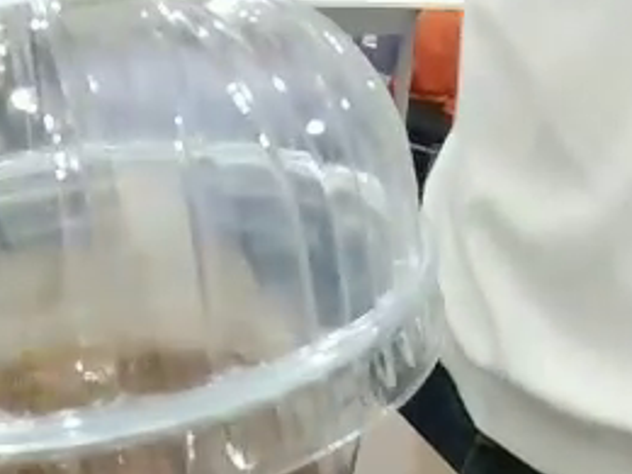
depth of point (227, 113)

Around 0.086 metres.

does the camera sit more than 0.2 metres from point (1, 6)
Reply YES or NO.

NO.

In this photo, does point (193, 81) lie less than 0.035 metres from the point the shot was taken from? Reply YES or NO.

NO.

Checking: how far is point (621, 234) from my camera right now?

The depth is 0.412 metres.

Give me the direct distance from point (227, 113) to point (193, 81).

About 0.005 metres apart.

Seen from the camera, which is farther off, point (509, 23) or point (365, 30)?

I'd go with point (365, 30).

